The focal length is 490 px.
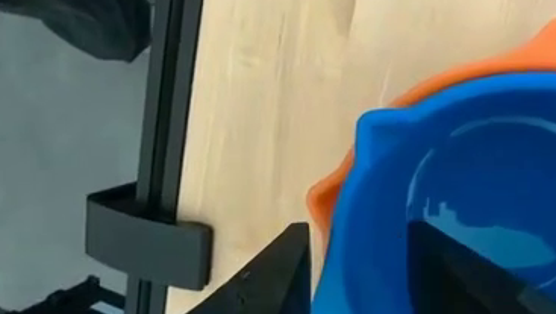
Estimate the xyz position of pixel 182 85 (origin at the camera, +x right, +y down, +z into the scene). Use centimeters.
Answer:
(-3.6, -2.7, 18.8)

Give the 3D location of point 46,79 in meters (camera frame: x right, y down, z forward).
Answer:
(-0.616, -0.207, 1.358)

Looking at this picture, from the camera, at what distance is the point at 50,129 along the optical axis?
138.7cm

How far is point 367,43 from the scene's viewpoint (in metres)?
0.157

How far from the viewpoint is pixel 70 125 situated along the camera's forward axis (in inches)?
53.35

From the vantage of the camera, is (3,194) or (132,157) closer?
(132,157)

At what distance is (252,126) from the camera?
179 mm

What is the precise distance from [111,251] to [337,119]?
10.8cm

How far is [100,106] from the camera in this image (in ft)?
4.274

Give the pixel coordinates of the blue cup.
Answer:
[549, 237]

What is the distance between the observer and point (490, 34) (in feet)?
0.465

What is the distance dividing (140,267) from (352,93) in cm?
10.9

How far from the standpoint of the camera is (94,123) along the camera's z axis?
4.334 feet

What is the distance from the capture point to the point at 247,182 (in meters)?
0.184

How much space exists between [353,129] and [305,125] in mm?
17

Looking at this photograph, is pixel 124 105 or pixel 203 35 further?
pixel 124 105

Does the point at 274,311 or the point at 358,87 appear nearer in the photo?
the point at 274,311

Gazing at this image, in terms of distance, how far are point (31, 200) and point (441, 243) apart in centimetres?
157.5
